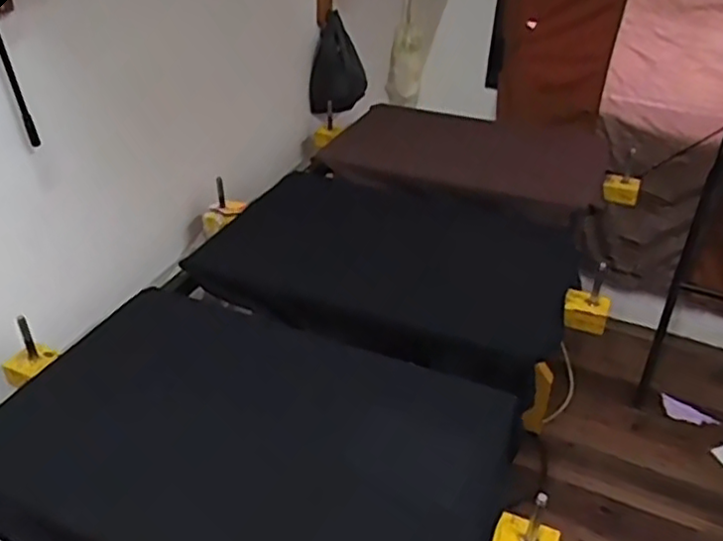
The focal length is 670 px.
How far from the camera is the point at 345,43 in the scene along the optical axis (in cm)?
159.5

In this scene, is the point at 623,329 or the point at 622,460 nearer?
the point at 622,460

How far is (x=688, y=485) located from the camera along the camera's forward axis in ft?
6.14

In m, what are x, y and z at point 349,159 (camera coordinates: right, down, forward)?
(-0.027, -0.251, 1.498)

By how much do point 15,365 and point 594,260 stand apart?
1.86m

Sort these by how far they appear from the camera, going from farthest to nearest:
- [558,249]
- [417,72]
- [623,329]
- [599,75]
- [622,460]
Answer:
1. [623,329]
2. [417,72]
3. [622,460]
4. [599,75]
5. [558,249]

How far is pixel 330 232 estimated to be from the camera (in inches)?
60.33

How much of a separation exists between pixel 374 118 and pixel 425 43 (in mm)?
717

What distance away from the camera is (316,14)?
5.217 feet

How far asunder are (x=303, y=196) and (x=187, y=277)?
393mm

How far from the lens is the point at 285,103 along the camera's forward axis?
1.64 metres

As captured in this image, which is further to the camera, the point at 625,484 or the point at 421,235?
the point at 625,484

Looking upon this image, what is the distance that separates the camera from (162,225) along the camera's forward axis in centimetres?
144.8

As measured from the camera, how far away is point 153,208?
142.2 centimetres

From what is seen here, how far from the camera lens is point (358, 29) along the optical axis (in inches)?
82.35

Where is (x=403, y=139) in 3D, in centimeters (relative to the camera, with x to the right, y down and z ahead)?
(9.6, -30.4, 154.5)

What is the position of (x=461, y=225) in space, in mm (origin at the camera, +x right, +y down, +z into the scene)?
(219, -99, 1456)

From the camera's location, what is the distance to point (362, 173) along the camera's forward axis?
4.929 feet

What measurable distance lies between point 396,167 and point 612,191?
47.9 cm

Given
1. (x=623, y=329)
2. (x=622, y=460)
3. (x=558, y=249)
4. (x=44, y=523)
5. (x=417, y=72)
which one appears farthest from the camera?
(x=623, y=329)

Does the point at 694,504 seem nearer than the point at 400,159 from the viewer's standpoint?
No

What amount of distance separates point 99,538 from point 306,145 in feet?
3.90

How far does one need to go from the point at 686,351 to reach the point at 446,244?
1.26 meters
